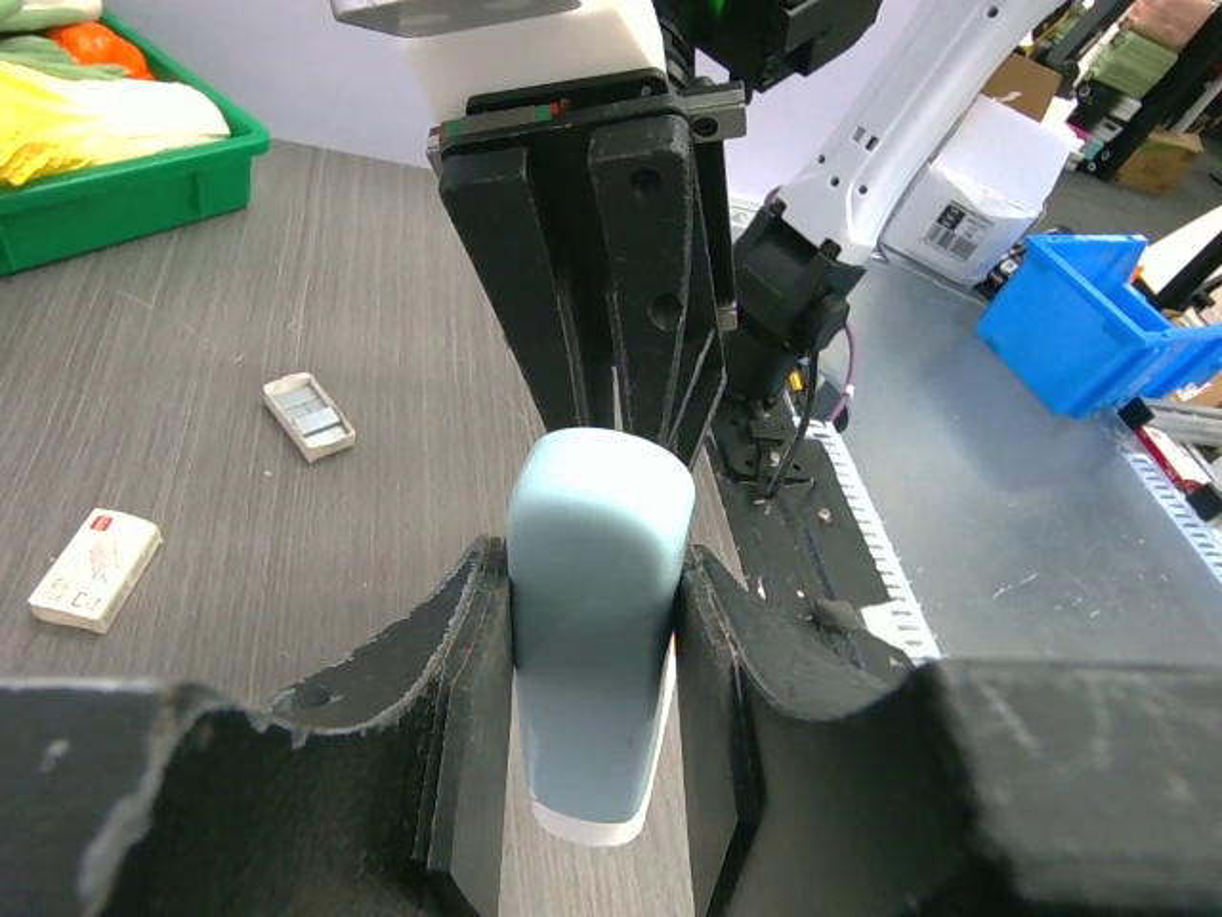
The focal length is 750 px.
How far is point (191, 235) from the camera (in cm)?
53.5
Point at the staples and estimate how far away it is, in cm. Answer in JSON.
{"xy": [96, 570], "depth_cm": 34.4}
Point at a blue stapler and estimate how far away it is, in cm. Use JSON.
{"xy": [583, 726], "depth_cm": 14.6}
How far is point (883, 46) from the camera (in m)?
0.740
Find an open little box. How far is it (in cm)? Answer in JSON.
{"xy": [310, 415], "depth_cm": 45.0}
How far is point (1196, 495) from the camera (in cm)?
70.2
